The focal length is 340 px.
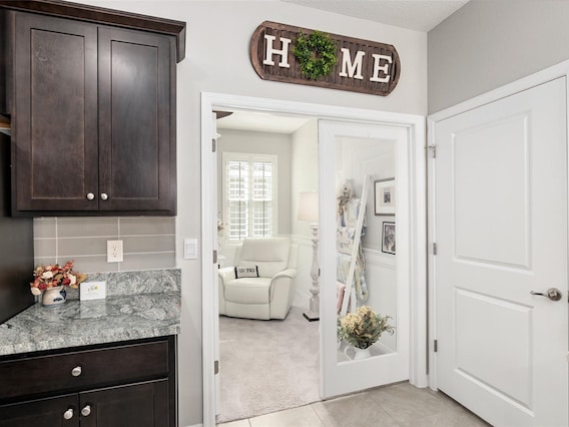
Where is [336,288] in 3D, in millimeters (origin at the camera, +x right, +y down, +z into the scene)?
(378, 546, 2501)

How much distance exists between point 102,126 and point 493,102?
2.20 metres

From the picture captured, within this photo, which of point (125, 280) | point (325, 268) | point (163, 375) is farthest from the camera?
point (325, 268)

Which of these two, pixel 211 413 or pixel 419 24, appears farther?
pixel 419 24

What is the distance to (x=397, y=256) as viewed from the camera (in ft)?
8.61

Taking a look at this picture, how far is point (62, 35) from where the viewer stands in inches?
61.7

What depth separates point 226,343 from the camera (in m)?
3.48

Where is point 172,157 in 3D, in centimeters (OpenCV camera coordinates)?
(-56, -28, 172)

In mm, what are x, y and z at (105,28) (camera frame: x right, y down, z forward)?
(-843, -872, 1624)

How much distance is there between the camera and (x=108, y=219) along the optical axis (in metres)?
1.92

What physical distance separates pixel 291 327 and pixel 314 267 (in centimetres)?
83

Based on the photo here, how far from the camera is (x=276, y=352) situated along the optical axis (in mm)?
3255

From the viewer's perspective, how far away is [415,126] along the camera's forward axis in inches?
102

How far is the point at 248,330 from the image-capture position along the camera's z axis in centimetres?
387

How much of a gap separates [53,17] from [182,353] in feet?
6.07

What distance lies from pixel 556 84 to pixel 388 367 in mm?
2117

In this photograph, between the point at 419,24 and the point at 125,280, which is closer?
the point at 125,280

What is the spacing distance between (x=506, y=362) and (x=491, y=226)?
0.81 meters

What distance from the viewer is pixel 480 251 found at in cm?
218

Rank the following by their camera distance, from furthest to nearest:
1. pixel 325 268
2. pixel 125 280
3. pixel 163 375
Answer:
pixel 325 268, pixel 125 280, pixel 163 375

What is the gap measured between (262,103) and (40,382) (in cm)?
179

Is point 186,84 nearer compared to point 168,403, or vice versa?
point 168,403

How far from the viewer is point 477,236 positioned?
7.22 ft
